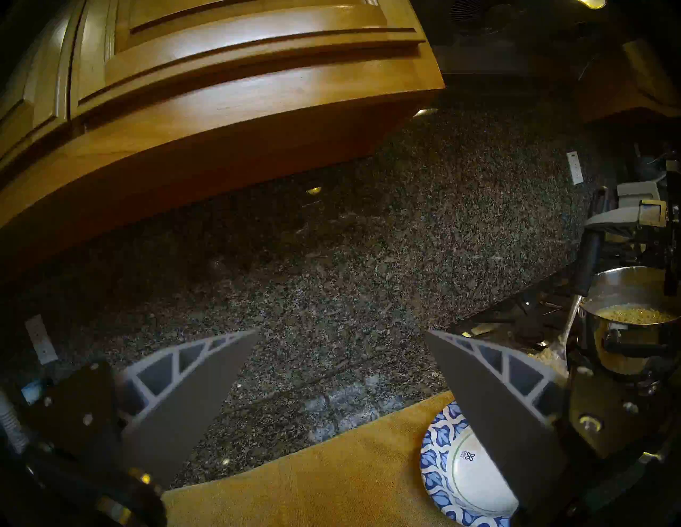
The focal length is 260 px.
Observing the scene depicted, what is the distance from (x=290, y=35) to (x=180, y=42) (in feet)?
0.38

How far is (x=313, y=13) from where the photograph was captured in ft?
0.78

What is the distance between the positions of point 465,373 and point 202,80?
0.33 m

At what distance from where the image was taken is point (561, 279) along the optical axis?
0.61 m

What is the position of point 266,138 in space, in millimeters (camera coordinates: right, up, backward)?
(-93, 161, -317)

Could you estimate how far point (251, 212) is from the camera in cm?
52.1

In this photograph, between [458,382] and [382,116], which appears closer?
[458,382]

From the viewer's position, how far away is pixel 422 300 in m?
0.63

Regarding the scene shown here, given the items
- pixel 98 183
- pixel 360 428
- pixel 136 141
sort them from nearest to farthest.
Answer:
pixel 136 141 < pixel 98 183 < pixel 360 428

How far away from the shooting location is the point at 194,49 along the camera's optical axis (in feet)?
0.70

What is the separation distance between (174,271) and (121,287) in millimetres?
119

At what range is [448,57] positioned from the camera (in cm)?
52.9

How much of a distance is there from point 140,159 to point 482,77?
31.61 inches

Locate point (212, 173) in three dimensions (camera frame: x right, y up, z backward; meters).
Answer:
(-0.192, 0.137, -0.370)

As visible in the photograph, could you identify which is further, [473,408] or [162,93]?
[162,93]

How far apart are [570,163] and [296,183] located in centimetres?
91.8

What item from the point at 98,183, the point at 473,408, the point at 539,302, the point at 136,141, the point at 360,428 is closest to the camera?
the point at 473,408

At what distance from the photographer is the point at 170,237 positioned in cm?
48.6

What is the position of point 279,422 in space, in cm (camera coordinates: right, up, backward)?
(-11.5, -30.7, -47.3)

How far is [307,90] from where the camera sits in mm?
265

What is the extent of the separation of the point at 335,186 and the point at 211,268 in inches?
12.36

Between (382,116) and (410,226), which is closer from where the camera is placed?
(382,116)

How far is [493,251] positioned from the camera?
2.216 ft
